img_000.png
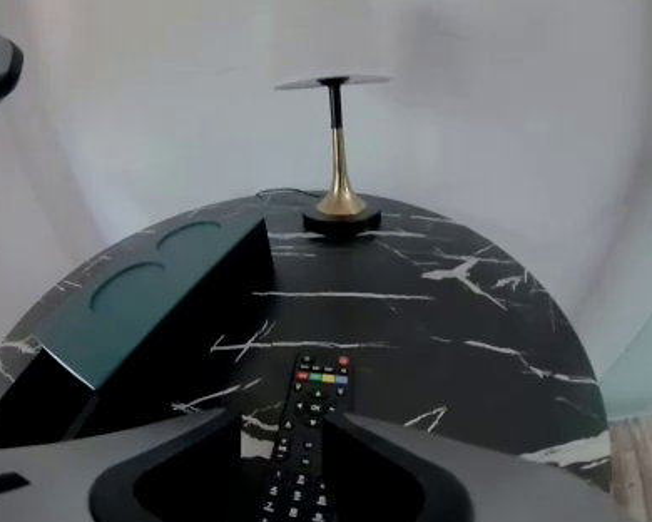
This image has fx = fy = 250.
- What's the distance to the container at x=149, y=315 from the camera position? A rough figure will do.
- About 15 cm from the camera.
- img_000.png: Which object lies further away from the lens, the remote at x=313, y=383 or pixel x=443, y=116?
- Pixel x=443, y=116 is further away.
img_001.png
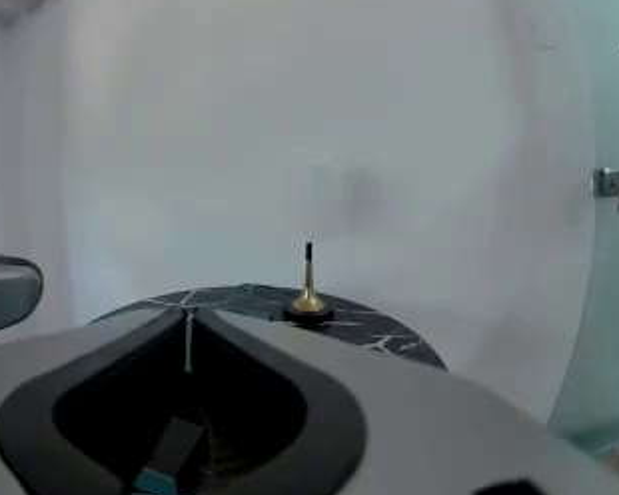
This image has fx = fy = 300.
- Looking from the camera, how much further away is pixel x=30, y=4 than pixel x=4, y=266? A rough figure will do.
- Close to 64 cm.
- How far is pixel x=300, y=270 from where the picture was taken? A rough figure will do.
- Roughly 97 cm.
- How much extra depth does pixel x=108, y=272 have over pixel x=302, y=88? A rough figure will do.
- Roughly 20 cm.
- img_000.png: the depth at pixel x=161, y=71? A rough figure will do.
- Its depth is about 46 cm.
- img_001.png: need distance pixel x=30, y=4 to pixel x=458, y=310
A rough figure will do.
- Estimated: 221 cm.
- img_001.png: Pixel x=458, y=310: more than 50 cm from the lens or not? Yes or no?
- yes
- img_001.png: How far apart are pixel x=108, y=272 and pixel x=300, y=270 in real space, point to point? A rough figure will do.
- Roughly 75 cm in a straight line.
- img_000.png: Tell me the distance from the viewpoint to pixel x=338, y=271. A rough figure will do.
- That's 30 cm.
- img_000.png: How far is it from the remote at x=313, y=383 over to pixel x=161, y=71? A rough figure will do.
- Just about 73 cm.
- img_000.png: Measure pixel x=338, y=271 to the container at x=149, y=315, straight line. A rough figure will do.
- I get 21 cm.
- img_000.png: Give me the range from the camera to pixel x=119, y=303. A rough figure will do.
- About 17 cm.
